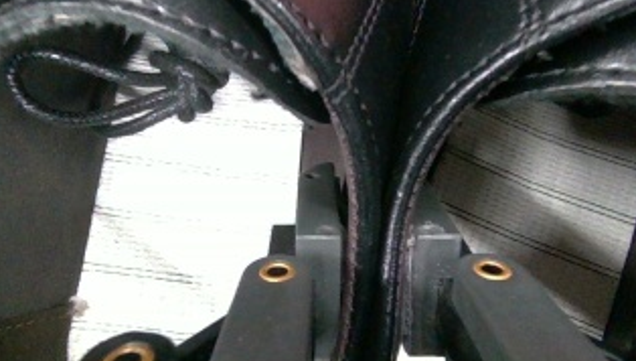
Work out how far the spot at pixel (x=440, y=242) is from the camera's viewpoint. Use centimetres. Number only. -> 7
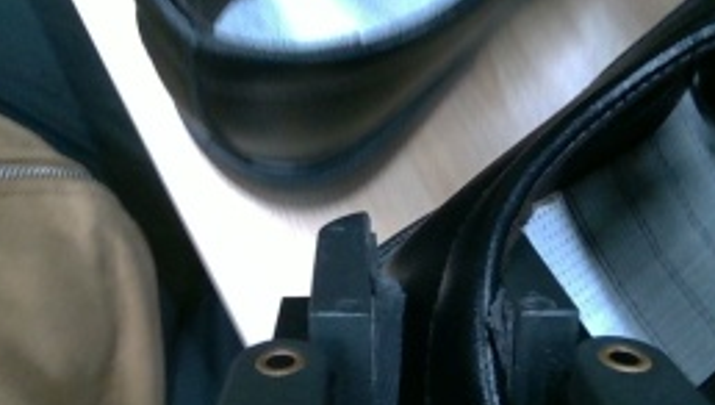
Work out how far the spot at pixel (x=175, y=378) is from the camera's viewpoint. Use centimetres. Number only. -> 30
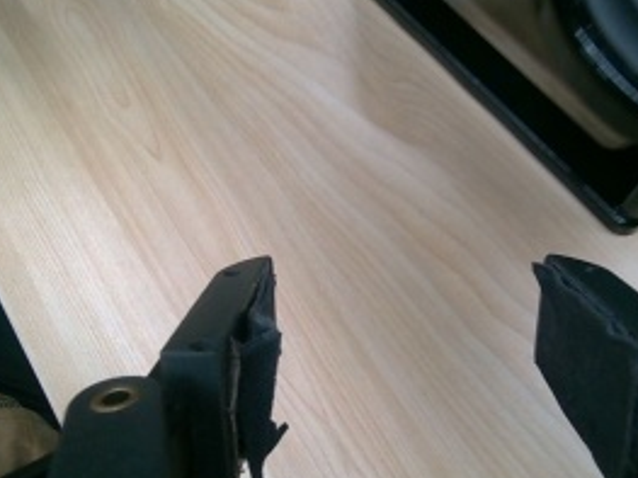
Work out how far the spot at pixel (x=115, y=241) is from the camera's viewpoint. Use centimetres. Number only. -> 32
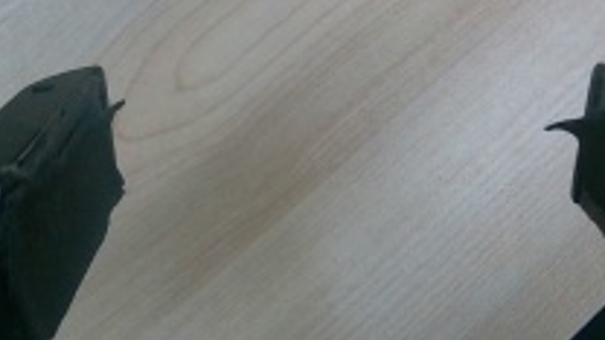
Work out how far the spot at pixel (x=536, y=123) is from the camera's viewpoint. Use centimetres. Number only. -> 19
